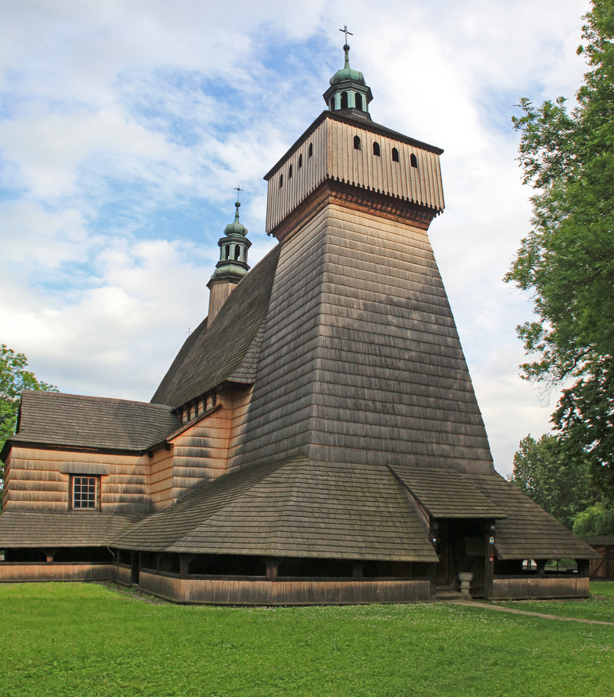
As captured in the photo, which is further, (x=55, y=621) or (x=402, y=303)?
(x=402, y=303)

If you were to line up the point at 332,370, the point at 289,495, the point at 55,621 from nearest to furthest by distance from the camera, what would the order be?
1. the point at 55,621
2. the point at 289,495
3. the point at 332,370

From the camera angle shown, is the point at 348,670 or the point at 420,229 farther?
the point at 420,229

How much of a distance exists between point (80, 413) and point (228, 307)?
10030 millimetres

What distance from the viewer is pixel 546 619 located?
12781 millimetres

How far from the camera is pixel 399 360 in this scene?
2026cm

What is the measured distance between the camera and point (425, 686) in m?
7.30

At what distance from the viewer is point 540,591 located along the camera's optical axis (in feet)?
57.5

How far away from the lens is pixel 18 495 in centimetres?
2402

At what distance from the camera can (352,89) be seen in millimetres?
26865

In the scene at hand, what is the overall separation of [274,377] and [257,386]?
1.34m

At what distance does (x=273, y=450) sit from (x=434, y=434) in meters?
5.05

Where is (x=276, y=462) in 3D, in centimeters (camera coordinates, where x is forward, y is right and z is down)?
(1886, -91, 345)

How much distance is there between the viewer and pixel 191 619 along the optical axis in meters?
11.7

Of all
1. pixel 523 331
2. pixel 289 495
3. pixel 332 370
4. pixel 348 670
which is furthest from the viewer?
pixel 523 331

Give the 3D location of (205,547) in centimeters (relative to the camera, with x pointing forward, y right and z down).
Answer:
(1470, -240, 471)

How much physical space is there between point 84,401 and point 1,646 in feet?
66.4

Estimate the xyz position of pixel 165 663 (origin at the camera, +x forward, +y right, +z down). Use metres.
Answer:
(8.04, -1.84, 4.09)

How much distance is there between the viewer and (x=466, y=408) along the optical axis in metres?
20.6

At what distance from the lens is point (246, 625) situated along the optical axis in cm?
1114

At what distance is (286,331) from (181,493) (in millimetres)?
7047

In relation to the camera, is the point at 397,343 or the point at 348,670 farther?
the point at 397,343

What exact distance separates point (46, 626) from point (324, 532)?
662cm
